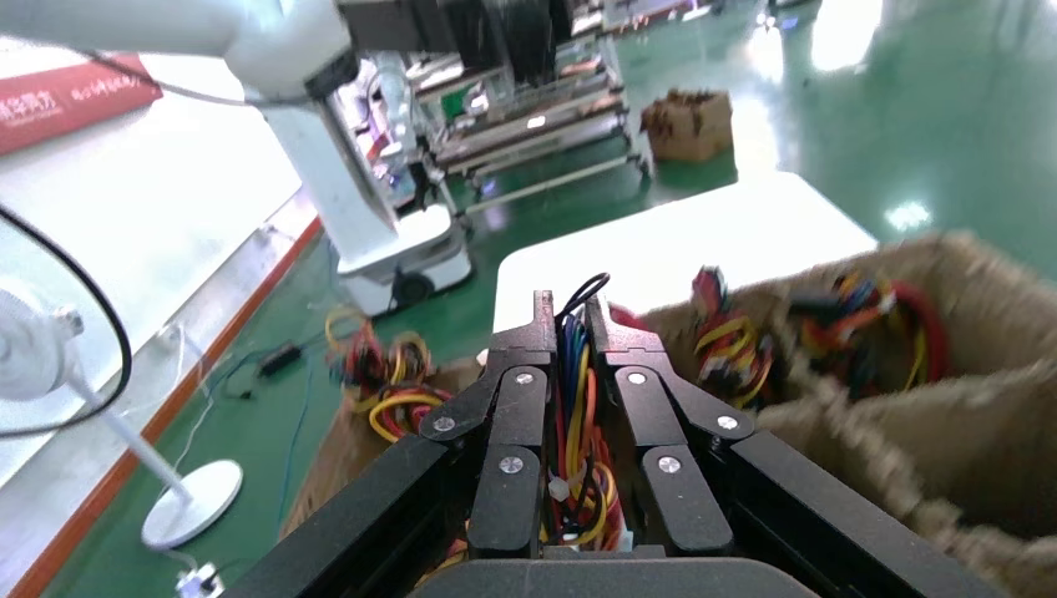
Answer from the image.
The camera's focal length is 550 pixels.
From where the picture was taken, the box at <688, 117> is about 297.5 cm away.
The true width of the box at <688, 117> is 50.2 cm.
